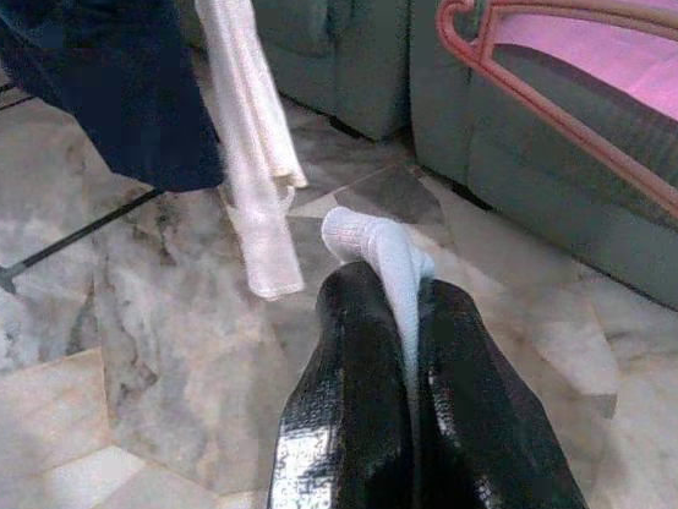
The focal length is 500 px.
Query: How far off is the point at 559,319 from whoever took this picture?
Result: Somewhere near 36.5 in.
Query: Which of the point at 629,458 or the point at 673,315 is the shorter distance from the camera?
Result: It looks like the point at 629,458 is nearer.
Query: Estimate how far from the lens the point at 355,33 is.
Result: It's roughly 43.0 in from the lens.
